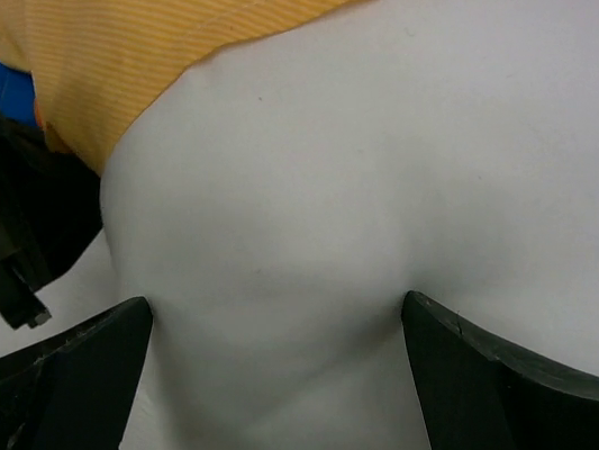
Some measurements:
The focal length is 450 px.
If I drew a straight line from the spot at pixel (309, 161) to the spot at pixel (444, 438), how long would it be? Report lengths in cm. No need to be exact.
The spot at pixel (444, 438) lies at a distance from the spot at pixel (309, 161) of about 9 centimeters.

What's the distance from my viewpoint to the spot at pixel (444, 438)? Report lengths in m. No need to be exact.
The spot at pixel (444, 438) is at a depth of 0.11 meters.

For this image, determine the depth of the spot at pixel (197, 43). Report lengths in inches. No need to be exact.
In this image, the depth of the spot at pixel (197, 43) is roughly 6 inches.

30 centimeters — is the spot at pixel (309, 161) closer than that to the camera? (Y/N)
Y

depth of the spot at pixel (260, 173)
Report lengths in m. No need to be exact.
The z-distance from the camera to the spot at pixel (260, 173) is 0.14 meters.

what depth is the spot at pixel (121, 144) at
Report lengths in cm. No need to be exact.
In camera coordinates, the spot at pixel (121, 144) has a depth of 15 centimeters.

